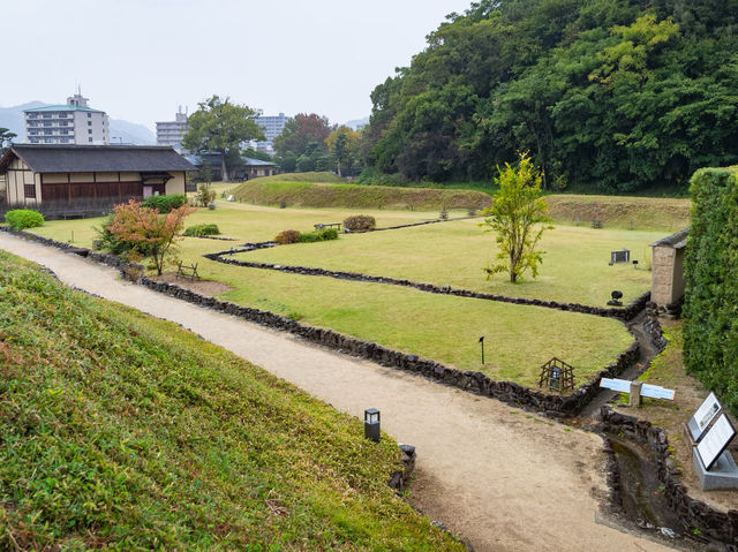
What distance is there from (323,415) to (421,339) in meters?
5.60

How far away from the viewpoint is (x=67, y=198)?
41.9m

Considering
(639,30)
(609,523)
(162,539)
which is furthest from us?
(639,30)

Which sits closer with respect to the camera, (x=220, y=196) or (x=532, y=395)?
(x=532, y=395)

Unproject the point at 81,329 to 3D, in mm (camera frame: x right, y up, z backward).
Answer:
(-3316, -611, -6664)

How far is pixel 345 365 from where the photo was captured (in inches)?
506

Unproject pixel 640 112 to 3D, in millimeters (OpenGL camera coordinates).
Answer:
(21503, 12966, -45781)

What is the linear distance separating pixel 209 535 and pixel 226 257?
22.5 m

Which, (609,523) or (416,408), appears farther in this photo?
(416,408)

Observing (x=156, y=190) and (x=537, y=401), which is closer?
(x=537, y=401)

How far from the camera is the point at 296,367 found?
12.7 m

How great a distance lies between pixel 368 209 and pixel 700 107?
90.4 ft

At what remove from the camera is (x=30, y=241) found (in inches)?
1261

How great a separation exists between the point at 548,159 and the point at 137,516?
55.4 metres

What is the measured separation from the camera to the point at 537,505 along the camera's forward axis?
7.61 metres

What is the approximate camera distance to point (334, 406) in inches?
417

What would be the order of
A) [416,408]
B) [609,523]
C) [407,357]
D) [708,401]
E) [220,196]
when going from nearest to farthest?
1. [609,523]
2. [708,401]
3. [416,408]
4. [407,357]
5. [220,196]

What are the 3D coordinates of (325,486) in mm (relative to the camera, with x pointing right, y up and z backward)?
(-478, -2334, -6395)

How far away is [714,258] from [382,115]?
218 feet

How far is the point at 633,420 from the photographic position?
9.90 metres

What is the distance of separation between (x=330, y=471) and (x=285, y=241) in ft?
79.5

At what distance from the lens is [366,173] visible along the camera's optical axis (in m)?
72.8

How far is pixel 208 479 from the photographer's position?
5.36 meters
